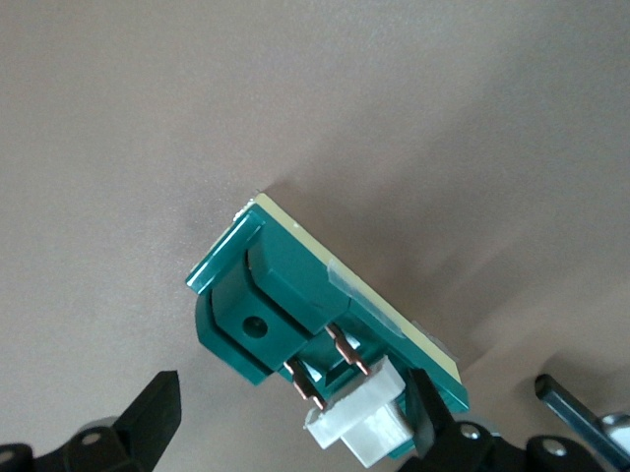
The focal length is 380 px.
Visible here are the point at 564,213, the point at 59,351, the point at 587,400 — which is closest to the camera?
the point at 564,213

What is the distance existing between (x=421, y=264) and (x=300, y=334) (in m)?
0.065

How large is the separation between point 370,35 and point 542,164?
8.1 centimetres

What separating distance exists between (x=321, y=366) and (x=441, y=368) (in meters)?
0.052

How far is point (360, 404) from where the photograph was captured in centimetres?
13.1

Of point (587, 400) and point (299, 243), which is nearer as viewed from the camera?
point (299, 243)

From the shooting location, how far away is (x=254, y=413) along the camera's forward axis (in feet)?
0.654

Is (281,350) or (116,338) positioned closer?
(281,350)

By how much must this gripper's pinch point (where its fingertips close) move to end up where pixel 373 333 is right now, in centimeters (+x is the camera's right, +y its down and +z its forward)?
(3.2, -2.4, -2.2)

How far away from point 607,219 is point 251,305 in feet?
0.463

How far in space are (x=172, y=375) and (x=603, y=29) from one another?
0.645 ft

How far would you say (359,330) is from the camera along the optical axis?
141 mm

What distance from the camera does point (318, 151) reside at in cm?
15.3

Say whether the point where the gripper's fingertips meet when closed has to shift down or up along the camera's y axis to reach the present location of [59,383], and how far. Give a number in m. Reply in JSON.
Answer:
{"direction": "down", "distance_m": 0.020}

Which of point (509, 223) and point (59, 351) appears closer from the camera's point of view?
point (509, 223)

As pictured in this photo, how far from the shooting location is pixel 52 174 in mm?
168

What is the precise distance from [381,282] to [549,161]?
0.081m

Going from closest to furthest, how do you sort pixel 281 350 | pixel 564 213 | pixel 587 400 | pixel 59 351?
1. pixel 281 350
2. pixel 564 213
3. pixel 587 400
4. pixel 59 351

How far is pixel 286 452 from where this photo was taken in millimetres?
206

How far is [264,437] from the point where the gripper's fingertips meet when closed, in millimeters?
65

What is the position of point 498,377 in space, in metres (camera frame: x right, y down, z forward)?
(0.085, 0.065, 0.177)

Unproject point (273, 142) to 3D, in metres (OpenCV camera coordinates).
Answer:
(-0.018, -0.038, 0.153)

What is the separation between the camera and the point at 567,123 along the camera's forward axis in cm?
13.9

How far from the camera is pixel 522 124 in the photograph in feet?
0.463

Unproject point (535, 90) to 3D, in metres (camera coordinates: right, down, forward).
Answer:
(0.079, -0.053, 0.137)

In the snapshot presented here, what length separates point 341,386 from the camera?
141 millimetres

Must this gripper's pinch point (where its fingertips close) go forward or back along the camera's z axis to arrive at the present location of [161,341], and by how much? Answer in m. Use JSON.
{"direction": "forward", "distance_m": 0.027}
